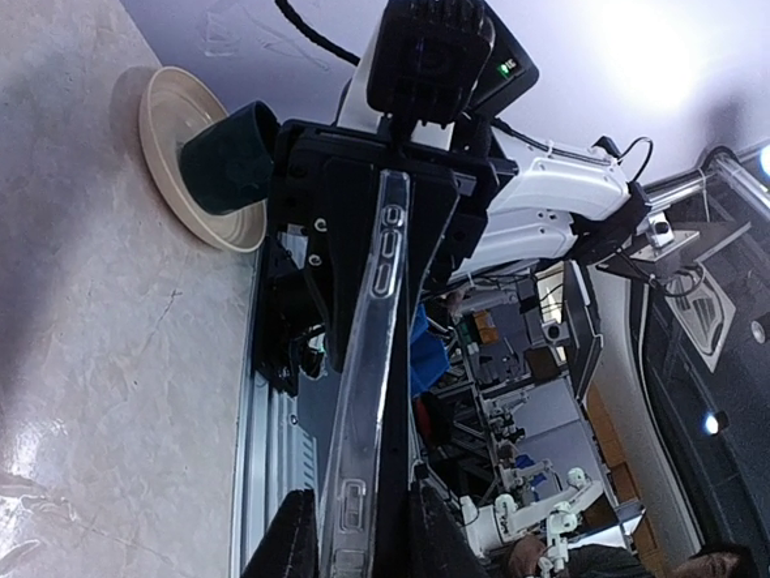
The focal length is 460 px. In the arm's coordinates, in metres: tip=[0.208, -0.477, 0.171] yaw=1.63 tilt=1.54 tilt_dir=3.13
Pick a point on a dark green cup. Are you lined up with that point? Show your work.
Dark green cup: at (226, 163)
Spot straight below the gripper: (2, 548)
Offset right in the picture ~ -0.031 m (as if seen from straight overhead; perspective puts the point's pixel right of the landing spot)
Offset up in the picture ~ 0.327 m
Picture right, in the arm's axes = (cos(yaw), sin(yaw)) = (cos(1.63), sin(1.63)) = (-0.059, 0.998)
Picture up, in the arm's axes = (-sin(yaw), cos(yaw)) = (-0.998, -0.059)
Move = offset right * picture right + offset up * picture up = -0.031 * (-0.059, 0.998) + 0.327 * (-0.998, -0.059) = (-0.325, -0.050) m
Target = tip + move = (0.208, -0.477) + (-0.325, -0.050) = (-0.117, -0.527) m
Distance to move = sqrt((-0.325)**2 + (-0.050)**2) = 0.329 m
Lined up (within 0.02 m)? 0.329 >= 0.02, so no
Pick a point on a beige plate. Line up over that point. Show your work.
Beige plate: at (179, 107)
Spot straight below the gripper: (2, 548)
Offset right in the picture ~ -0.098 m (as if seen from straight overhead; perspective puts the point's pixel right of the landing spot)
Offset up in the picture ~ 0.395 m
Picture right, in the arm's axes = (cos(yaw), sin(yaw)) = (cos(1.63), sin(1.63)) = (-0.059, 0.998)
Picture up, in the arm's axes = (-sin(yaw), cos(yaw)) = (-0.998, -0.059)
Move = offset right * picture right + offset up * picture up = -0.098 * (-0.059, 0.998) + 0.395 * (-0.998, -0.059) = (-0.388, -0.121) m
Target = tip + move = (0.208, -0.477) + (-0.388, -0.121) = (-0.180, -0.598) m
Distance to move = sqrt((-0.388)**2 + (-0.121)**2) = 0.406 m
Lined up already (within 0.02 m)? 0.406 >= 0.02, so no
